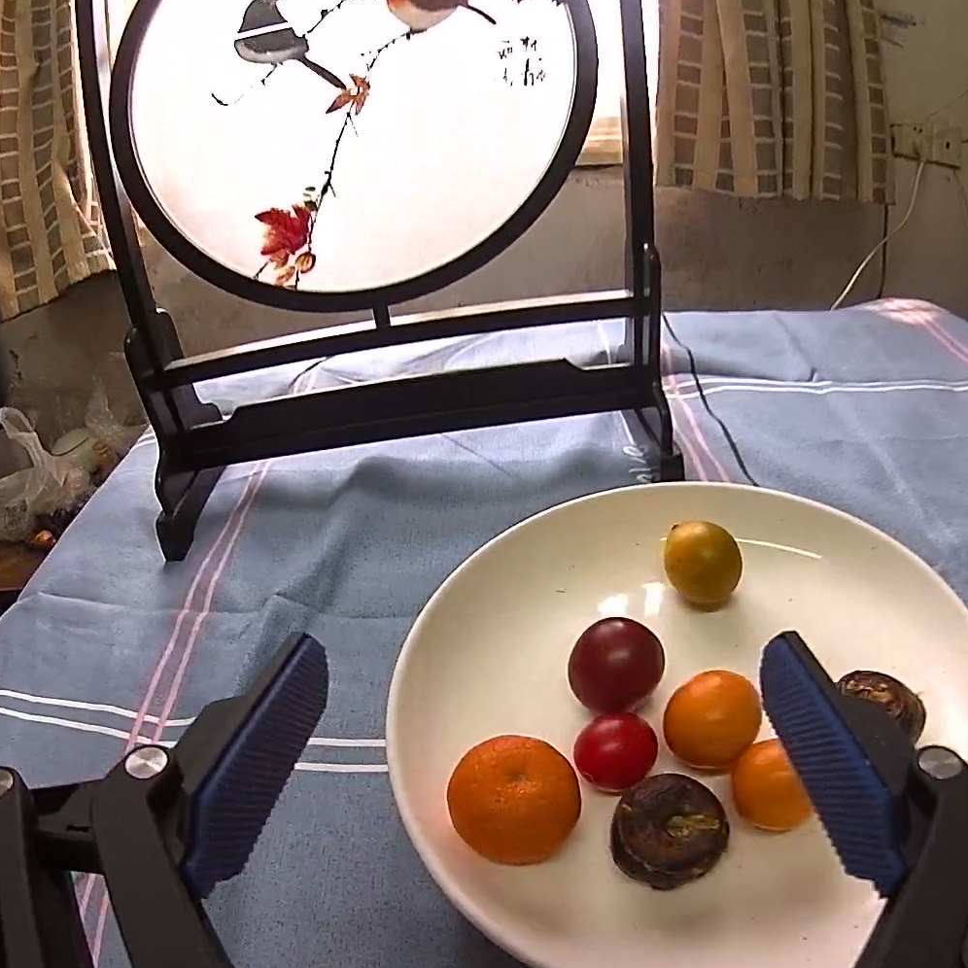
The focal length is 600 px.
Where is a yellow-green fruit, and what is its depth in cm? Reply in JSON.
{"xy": [703, 564], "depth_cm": 27.3}
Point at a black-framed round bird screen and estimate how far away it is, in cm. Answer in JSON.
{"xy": [358, 95], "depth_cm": 28.2}
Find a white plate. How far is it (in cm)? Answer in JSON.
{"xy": [921, 610], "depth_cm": 23.7}
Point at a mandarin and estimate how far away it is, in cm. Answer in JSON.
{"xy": [515, 800], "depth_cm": 17.0}
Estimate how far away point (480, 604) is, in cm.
26.9
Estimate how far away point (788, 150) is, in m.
0.776
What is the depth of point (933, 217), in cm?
94.1
